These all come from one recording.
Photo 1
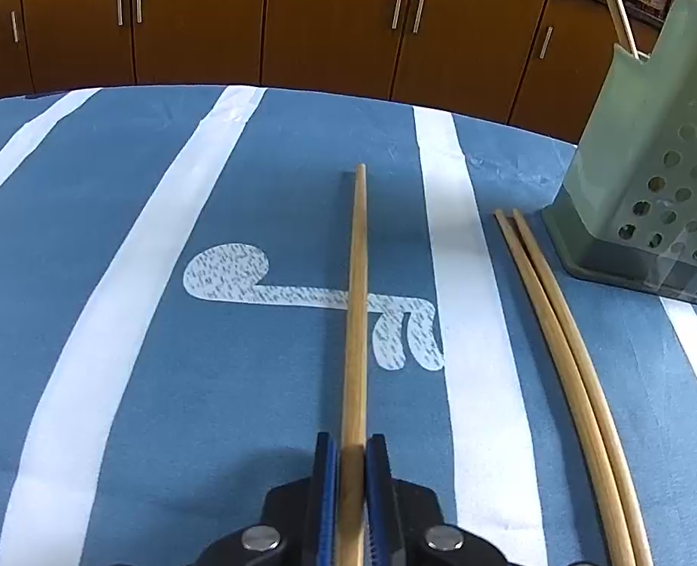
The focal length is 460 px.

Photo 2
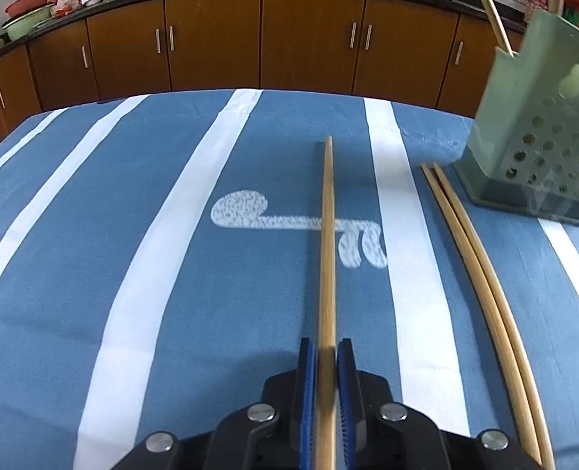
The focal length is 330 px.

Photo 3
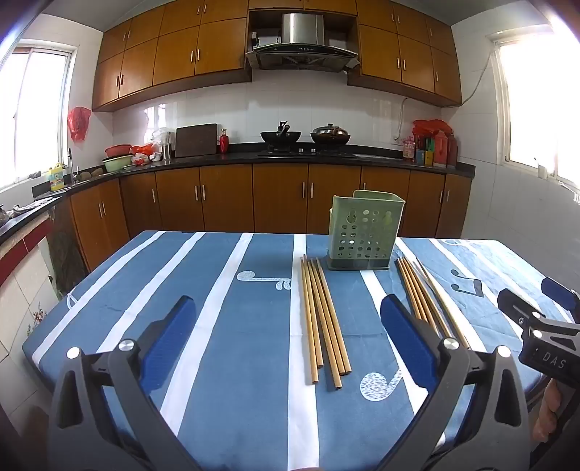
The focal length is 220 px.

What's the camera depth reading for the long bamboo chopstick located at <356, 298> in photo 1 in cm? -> 16.1
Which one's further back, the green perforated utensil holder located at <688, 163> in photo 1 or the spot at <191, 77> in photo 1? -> spot at <191, 77> in photo 1
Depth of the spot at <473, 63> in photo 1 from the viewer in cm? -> 116.2
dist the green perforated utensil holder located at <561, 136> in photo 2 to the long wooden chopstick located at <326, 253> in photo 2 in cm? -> 16.7
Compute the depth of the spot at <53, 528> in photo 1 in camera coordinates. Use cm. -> 9.1
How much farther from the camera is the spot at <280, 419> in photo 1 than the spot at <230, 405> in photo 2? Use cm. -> 2.1
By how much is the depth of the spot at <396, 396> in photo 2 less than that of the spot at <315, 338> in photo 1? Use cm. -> 4.2
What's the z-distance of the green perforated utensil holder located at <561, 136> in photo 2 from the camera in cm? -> 14.5
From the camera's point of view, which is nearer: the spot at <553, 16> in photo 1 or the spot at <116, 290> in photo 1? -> spot at <116, 290> in photo 1
